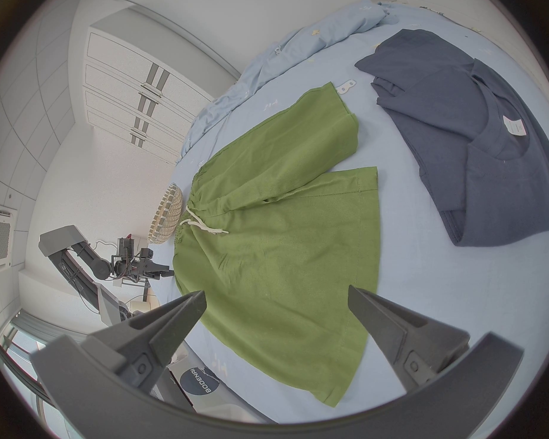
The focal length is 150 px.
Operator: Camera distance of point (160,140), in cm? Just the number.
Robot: 155.4
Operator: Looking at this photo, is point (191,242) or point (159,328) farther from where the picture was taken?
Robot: point (191,242)
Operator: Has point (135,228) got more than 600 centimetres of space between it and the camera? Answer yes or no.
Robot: No
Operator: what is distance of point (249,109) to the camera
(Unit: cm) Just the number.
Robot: 47.8
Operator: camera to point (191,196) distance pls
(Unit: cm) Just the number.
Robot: 43.6
